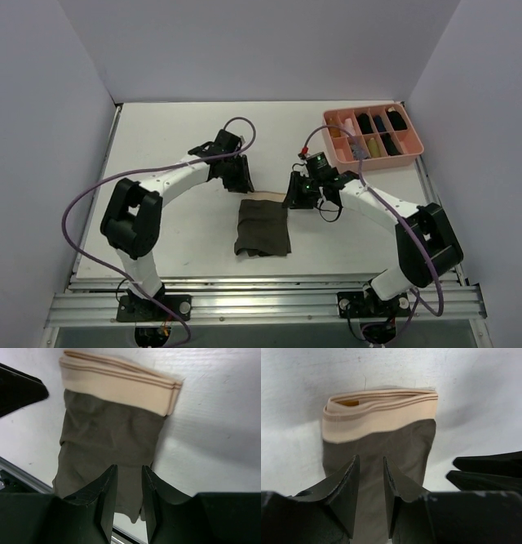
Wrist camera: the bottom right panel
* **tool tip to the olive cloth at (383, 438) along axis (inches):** 2.4
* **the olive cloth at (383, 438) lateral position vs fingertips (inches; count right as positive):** +0.4
